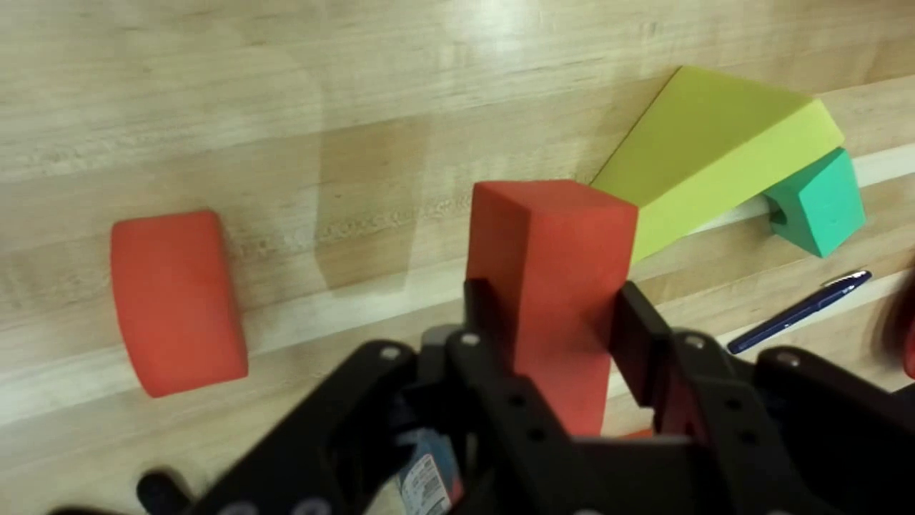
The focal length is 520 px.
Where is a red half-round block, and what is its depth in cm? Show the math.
Position in the image: (179, 303)
Edges: (158, 216), (193, 389)
Apparent span = sqrt((193 - 158)**2 + (389 - 216)**2) = 177 px
Actual span ~ 7.2 cm
Distance = focal length * actual span / apparent span = 520 * 7.2 / 177 = 21.2 cm
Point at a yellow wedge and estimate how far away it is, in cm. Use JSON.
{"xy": [721, 157], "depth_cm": 23.1}
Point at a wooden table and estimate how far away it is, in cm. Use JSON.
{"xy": [285, 56], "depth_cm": 19.7}
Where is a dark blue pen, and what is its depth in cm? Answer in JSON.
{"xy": [799, 312], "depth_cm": 42.6}
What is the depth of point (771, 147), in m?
0.227
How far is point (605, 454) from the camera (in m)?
0.091
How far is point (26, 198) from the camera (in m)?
0.189
